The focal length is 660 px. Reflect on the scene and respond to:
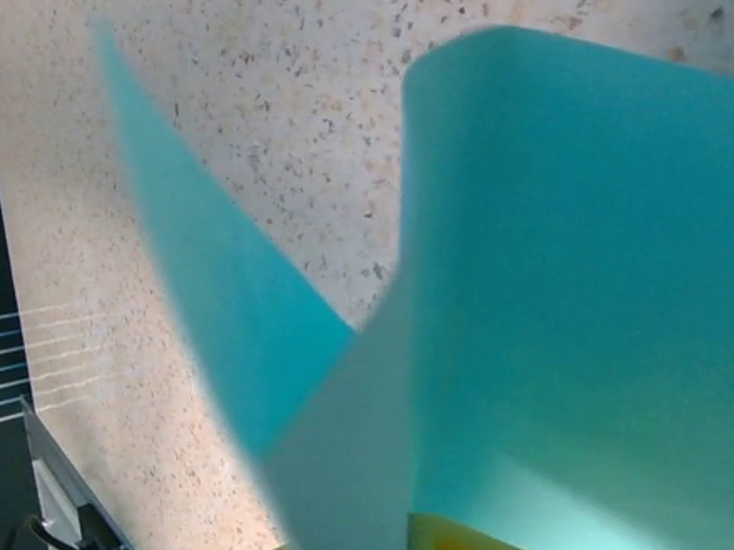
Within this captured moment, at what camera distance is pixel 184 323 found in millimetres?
306

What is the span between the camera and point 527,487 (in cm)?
13.7

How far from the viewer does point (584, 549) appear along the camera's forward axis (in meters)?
0.128

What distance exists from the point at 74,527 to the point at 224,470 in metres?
0.374

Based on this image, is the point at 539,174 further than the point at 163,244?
No

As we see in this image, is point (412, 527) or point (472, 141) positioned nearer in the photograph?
point (412, 527)

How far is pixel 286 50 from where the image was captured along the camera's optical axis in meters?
0.206

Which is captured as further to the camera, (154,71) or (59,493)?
(59,493)

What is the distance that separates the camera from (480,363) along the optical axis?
14.3 centimetres

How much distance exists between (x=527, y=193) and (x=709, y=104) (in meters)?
0.036

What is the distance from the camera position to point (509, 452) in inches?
5.49

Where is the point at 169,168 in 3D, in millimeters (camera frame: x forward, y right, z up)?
(291, -86, 47)

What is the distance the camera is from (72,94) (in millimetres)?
381

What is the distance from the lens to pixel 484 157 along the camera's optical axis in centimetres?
13.8

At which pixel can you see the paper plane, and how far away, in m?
[654,316], 0.114 m

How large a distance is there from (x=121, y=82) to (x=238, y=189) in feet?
0.383

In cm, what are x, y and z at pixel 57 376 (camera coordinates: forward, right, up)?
(54.0, -25.4, -8.4)

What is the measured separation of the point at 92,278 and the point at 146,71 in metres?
0.169
